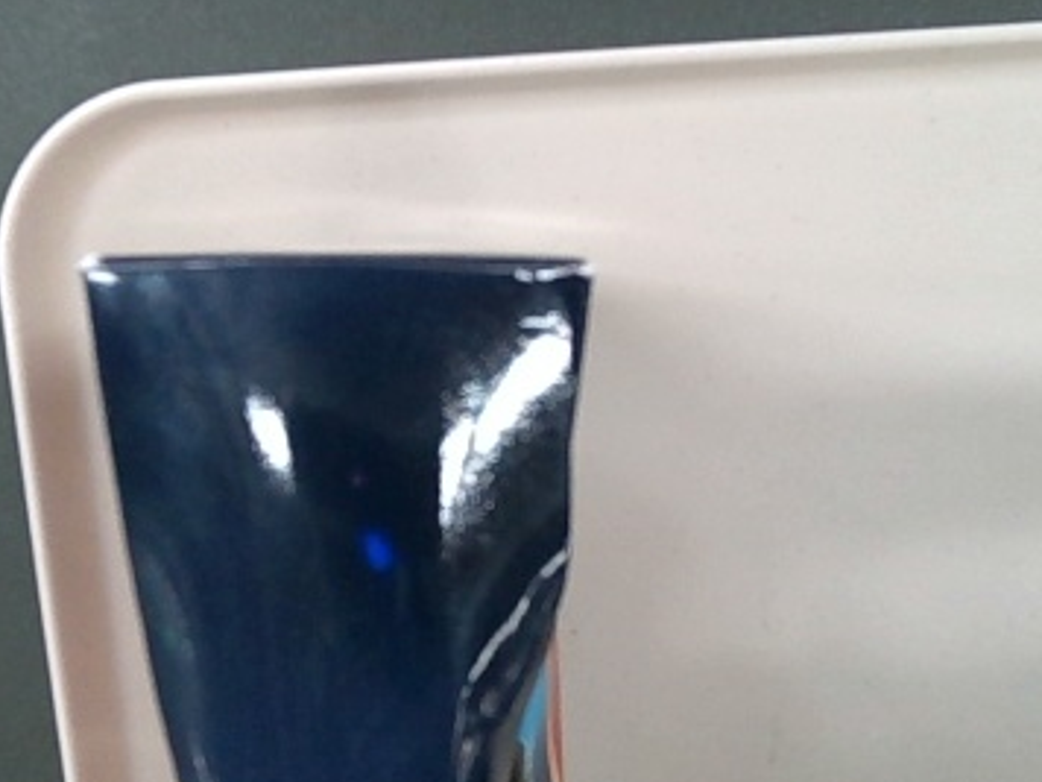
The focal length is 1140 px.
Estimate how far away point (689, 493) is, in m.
0.221
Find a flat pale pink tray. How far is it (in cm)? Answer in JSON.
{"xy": [990, 434], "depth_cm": 22.1}
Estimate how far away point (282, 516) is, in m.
0.093
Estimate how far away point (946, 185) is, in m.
0.214
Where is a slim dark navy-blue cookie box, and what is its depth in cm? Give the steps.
Position in the image: (355, 669)
Edge pixels: (148, 633), (549, 639)
Apparent span = √((549 − 148)² + (639 − 633)²) = 401 px
True span ≈ 3.5 cm
Depth = focal length × true span / apparent span = 1140 × 3.5 / 401 = 10.0 cm
